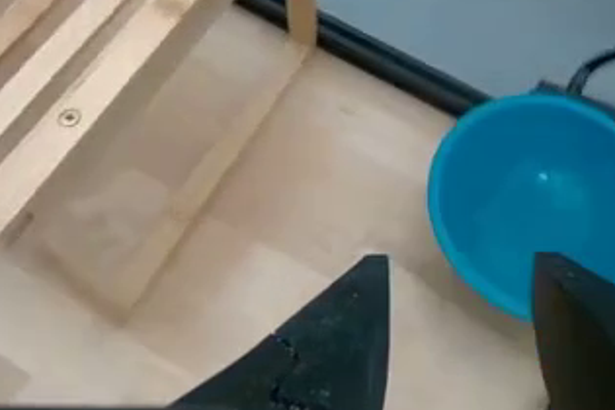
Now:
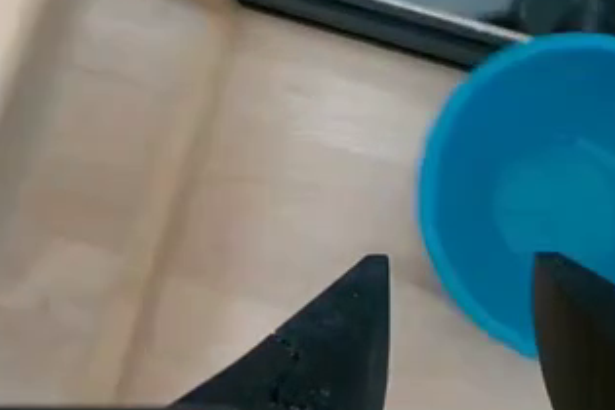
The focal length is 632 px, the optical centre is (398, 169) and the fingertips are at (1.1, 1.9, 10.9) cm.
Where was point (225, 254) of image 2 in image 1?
[259, 210]
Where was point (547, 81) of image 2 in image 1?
[528, 125]
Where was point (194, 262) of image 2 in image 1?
[232, 211]
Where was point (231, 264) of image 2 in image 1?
[262, 218]
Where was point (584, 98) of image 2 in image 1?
[552, 147]
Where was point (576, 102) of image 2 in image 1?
[546, 150]
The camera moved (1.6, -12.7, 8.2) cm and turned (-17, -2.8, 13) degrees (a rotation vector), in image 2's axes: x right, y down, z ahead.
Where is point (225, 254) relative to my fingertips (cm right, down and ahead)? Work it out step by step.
Match in image 1: (259, 210)
Lens distortion: small
Without the rotation = (259, 210) rotated by (17, 2.8, -13) degrees = (280, 49)
Parallax in y = 49 - 254 = -205 px
Pixels from centre = 49 - 169 = -120 px
Depth = (focal length × move down - pixels from centre × move ahead) / parallax = (632 × (-12.7) - (-120) × 8.2) / (-205) = (-8026.4 - (-984)) / (-205) = -7042.4 / (-205) = 34.4 cm
Right of the camera = (x - centre x) × depth / focal length = (225 - 398) × 34.4 / 632 = -9.4 cm
Down from the camera = (y - centre y) × depth / focal length = (254 - 169) × 34.4 / 632 = 4.6 cm
Offset = (right, down, depth) - fingertips = (-9.4, 4.6, 34.4) - (1.1, 1.9, 10.9) = (-10.5, 2.7, 23.5) cm
Would closing now pinch that exact spot? no
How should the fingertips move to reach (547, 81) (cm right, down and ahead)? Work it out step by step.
Match in image 1: (528, 125)
Lens distortion: small
Without the rotation = (528, 125) rotated by (17, 2.8, -13) degrees = (535, -109)
Parallax in y = -109 - 81 = -190 px
Pixels from centre = -109 - 169 = -278 px
Depth = (focal length × move down - pixels from centre × move ahead) / parallax = (632 × (-12.7) - (-278) × 8.2) / (-190) = (-8026.4 - (-2279.6)) / (-190) = -5746.8 / (-190) = 30.2 cm
Right of the camera = (x - centre x) × depth / focal length = (547 - 398) × 30.2 / 632 = 7.1 cm
Down from the camera = (y - centre y) × depth / focal length = (81 - 169) × 30.2 / 632 = -4.2 cm
Offset = (right, down, depth) - fingertips = (7.1, -4.2, 30.2) - (1.1, 1.9, 10.9) = (6.0, -6.1, 19.3) cm
Would closing now pinch that exact spot? no
